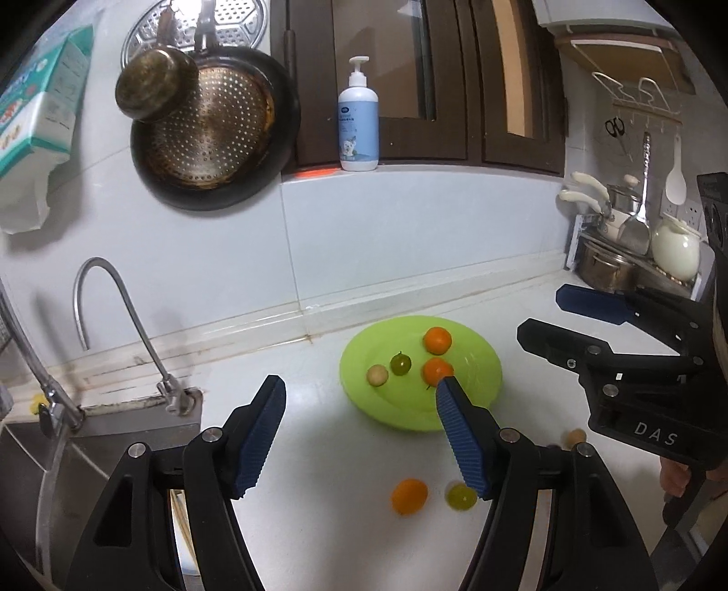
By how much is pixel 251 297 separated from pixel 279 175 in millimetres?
185

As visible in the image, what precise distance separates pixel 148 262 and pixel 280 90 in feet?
0.96

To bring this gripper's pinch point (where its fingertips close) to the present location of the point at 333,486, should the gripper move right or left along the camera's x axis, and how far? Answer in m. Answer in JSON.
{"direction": "left", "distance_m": 0.027}

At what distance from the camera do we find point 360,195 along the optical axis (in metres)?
0.38

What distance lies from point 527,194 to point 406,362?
455mm

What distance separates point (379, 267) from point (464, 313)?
17.8cm

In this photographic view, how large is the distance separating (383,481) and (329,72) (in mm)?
558

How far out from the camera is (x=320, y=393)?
1.150ft

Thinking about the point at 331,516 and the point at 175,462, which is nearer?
the point at 175,462

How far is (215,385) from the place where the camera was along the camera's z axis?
0.37m

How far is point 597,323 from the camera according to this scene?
1.395 ft

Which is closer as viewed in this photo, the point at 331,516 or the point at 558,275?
the point at 331,516

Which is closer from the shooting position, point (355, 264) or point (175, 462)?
point (175, 462)

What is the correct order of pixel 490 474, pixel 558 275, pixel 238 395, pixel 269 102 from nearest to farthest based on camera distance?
pixel 490 474, pixel 269 102, pixel 238 395, pixel 558 275

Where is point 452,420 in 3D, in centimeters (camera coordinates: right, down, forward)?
(3.3, 4.0, 9.1)

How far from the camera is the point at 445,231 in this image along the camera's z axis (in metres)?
0.47

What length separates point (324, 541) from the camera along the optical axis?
18.7cm

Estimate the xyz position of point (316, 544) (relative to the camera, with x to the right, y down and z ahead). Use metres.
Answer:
(-0.040, 0.216, 0.184)

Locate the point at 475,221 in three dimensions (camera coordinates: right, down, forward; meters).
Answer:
(0.217, -0.164, 0.477)

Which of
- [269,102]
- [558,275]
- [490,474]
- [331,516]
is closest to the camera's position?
[490,474]

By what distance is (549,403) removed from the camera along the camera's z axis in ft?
0.97

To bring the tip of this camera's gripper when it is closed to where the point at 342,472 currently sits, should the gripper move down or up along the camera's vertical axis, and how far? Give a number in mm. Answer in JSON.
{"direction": "down", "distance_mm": 135}

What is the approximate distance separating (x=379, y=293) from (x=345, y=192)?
0.18 m

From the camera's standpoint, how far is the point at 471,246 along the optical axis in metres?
0.50

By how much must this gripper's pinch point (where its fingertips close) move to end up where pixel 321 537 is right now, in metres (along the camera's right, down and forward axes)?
(-0.035, 0.176, 0.060)

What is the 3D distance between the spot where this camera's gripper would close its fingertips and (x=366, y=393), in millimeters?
210

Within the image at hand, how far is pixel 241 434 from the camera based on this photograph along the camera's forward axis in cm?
7.5
